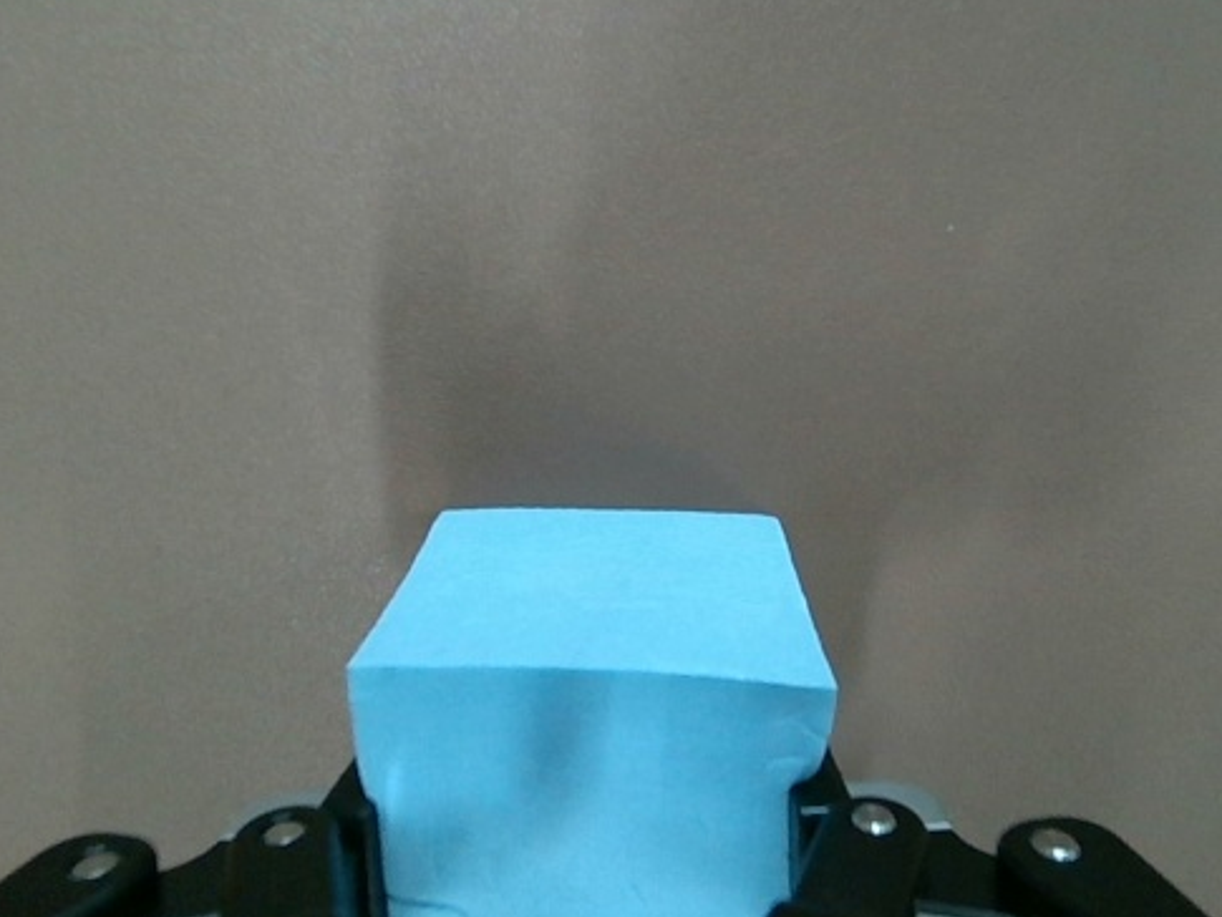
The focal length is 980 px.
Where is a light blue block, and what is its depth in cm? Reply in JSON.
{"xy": [590, 691], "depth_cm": 11.8}
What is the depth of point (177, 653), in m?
0.177
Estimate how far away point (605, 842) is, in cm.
12.1
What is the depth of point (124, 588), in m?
0.174
